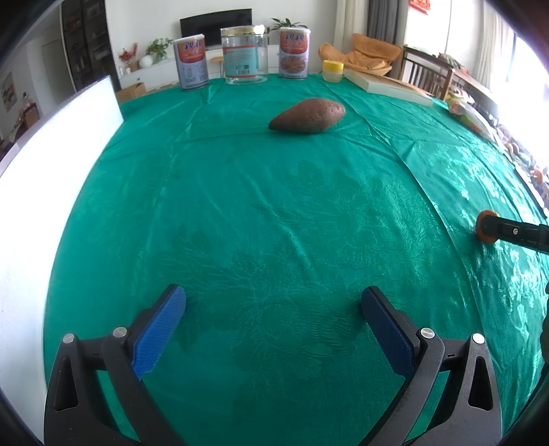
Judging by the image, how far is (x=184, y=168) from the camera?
0.181 meters

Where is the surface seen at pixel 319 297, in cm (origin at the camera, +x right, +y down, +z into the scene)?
(2.7, 4.0, 11.2)

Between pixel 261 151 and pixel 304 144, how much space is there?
46 mm

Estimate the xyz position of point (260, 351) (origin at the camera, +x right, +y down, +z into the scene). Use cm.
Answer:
(-0.6, 6.4, 9.5)

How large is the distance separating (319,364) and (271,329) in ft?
0.105

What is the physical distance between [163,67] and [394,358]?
298.3 centimetres

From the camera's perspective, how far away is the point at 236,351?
3.74 inches

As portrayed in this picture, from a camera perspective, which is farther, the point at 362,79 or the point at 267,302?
the point at 362,79

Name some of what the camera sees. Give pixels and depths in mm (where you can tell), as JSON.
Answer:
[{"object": "white board", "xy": [51, 143]}, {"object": "tangerine", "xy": [479, 231]}, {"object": "brown sweet potato", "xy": [306, 115], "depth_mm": 192}, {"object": "clear jar", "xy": [244, 55]}, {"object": "flat book", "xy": [387, 85], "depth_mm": 333}, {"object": "small yellow-lidded jar", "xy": [333, 70], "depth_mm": 351}]

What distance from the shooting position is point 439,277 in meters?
0.114

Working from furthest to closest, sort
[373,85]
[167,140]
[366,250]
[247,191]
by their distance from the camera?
1. [373,85]
2. [167,140]
3. [247,191]
4. [366,250]

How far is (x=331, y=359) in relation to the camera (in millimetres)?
91

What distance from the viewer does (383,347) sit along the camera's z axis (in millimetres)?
76

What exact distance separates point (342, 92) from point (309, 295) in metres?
0.379

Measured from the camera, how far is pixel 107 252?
12.7 cm

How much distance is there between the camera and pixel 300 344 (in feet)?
0.318

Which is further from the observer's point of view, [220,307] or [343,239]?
[343,239]

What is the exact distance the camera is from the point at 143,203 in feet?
0.511
